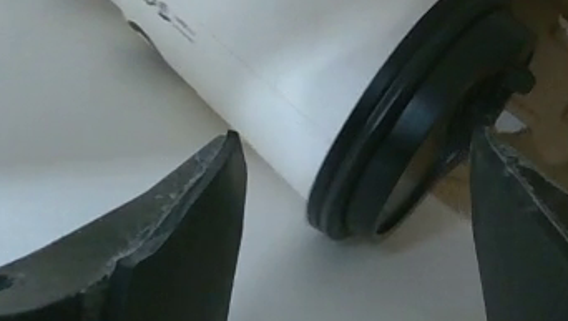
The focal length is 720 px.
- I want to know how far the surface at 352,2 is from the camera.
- 17.8 centimeters
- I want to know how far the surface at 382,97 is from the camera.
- 16.8 centimeters
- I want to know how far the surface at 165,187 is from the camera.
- 11.7 centimeters
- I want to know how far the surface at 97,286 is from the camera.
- 7.8 centimeters
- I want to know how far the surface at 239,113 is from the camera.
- 19.8 centimeters
